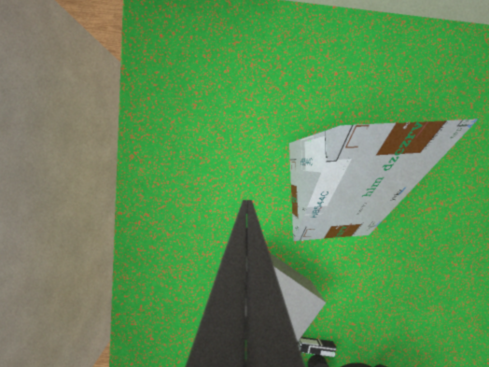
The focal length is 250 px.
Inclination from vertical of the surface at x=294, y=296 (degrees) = 90
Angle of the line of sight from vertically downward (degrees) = 6
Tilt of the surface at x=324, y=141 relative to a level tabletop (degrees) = 90
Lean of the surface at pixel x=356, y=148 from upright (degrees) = 41
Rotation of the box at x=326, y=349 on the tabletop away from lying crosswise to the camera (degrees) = 11
